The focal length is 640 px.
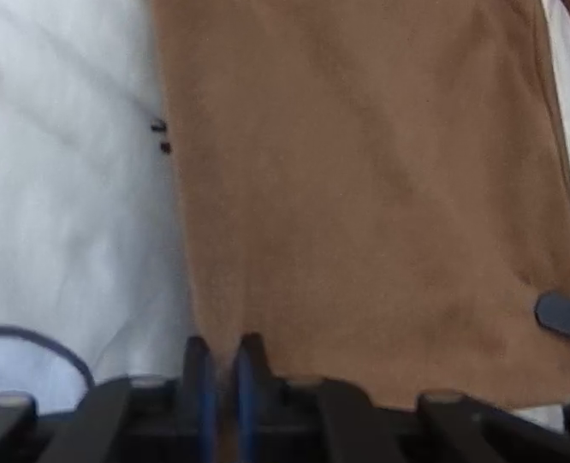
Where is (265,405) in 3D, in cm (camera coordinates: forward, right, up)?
(10.4, -0.3, -3.0)

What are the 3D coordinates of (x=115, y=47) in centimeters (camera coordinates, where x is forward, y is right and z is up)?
(21.2, -6.0, 6.6)

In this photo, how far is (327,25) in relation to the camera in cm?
26.3

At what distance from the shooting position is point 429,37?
0.310m

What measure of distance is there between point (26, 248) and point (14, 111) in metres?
0.045

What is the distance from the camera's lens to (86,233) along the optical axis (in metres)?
0.203

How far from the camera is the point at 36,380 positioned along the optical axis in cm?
18.9

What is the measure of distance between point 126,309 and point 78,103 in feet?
0.240

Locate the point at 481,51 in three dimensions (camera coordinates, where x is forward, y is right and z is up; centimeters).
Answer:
(33.2, 11.2, 9.9)

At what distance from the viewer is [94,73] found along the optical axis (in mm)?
207

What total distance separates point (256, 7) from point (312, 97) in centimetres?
4.2

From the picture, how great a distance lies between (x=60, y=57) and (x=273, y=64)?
8.1cm

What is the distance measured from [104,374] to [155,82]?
0.107 meters

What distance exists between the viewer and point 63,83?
7.82 inches

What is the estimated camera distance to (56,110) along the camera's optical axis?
0.645ft

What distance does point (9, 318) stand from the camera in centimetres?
18.3

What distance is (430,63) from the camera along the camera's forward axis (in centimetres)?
30.6

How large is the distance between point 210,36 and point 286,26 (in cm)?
4.4
